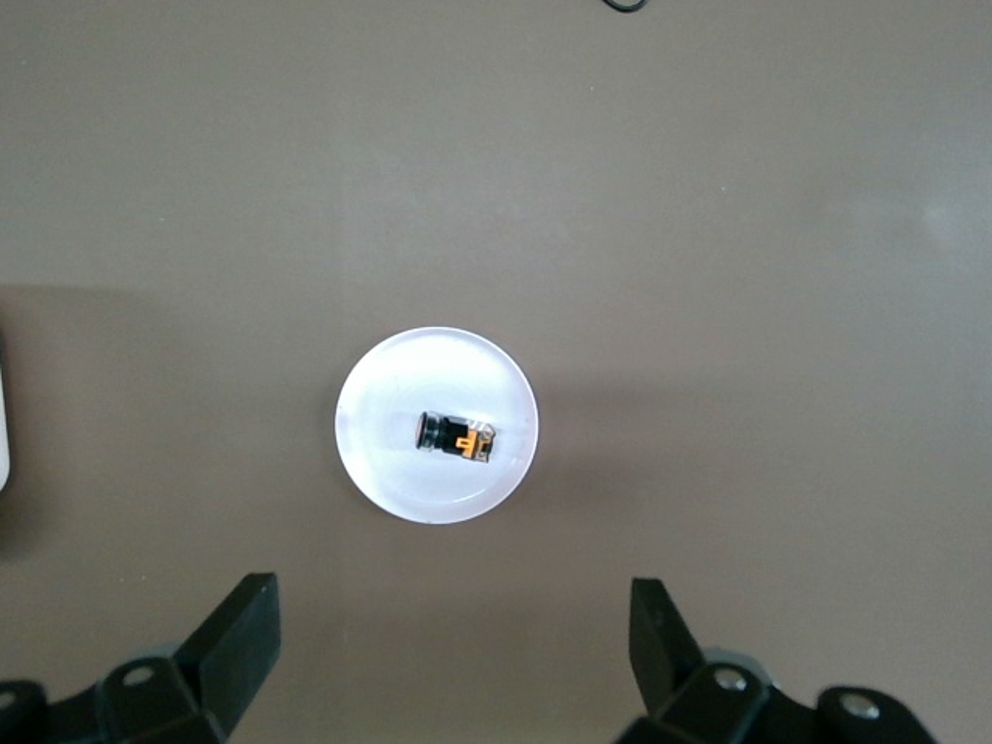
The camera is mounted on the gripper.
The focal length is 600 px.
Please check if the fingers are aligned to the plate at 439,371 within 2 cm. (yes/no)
No
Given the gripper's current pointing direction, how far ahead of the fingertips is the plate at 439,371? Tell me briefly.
The plate at 439,371: 39.9 cm.
